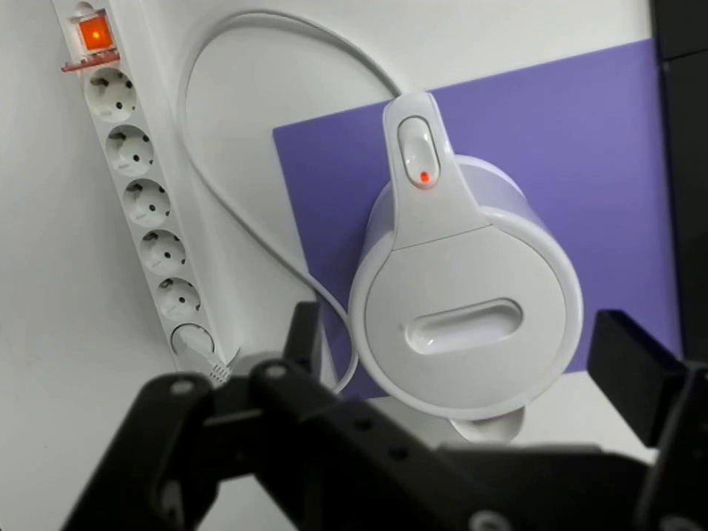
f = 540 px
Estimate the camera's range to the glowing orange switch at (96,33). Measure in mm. approximately 404 millimetres
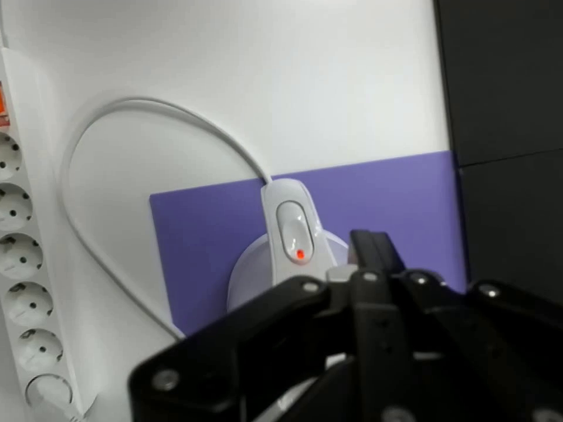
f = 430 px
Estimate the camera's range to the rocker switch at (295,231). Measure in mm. approximately 239 millimetres
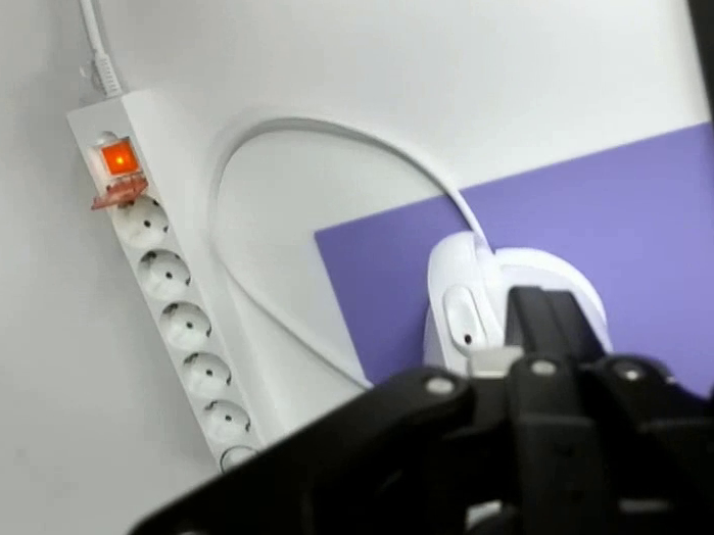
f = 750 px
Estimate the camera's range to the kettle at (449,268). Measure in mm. approximately 403 millimetres
